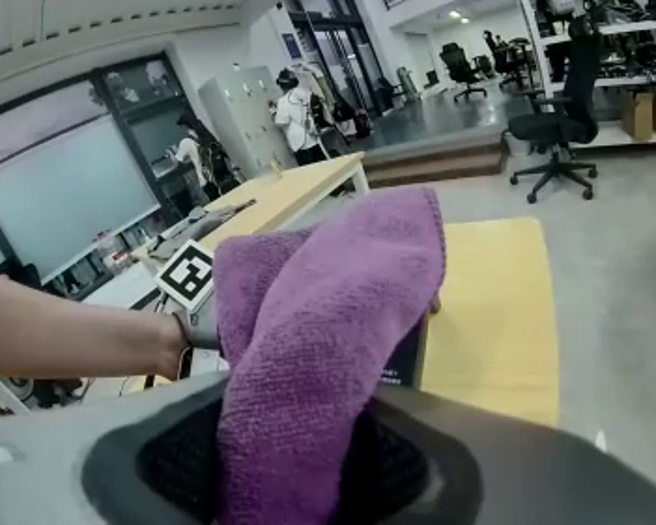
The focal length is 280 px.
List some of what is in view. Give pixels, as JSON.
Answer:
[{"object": "cloth", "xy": [313, 363]}]

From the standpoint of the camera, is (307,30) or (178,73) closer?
(178,73)

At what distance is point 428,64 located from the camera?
6.72 metres

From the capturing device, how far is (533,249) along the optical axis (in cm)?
38.7

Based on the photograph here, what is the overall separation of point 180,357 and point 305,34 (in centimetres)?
579.1

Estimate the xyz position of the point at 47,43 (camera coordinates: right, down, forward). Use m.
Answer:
(-2.460, -1.970, 1.360)

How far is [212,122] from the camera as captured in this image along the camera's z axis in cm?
286.4

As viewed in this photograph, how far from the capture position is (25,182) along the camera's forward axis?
1.70m

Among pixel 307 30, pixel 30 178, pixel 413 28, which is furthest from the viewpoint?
pixel 413 28

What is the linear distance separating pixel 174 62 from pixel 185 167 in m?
1.30

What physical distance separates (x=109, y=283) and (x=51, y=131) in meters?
1.68

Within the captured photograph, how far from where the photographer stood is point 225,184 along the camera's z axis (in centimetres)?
278.6

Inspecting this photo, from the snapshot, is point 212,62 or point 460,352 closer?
point 460,352

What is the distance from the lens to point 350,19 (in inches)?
205.64

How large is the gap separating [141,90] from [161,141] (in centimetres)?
64.7

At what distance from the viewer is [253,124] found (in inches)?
113.16

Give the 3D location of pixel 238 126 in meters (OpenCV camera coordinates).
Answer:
(-0.937, -1.469, 2.725)

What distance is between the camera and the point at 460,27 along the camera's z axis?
5549 mm
